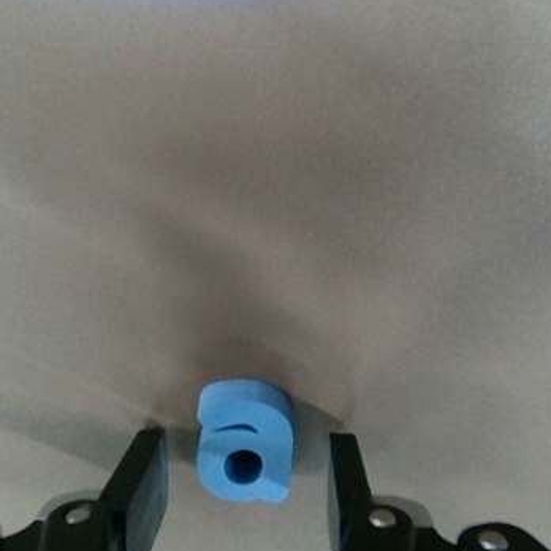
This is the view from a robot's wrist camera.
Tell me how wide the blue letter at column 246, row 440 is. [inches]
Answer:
~0.9 in.
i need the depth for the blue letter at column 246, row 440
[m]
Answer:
~0.149 m.
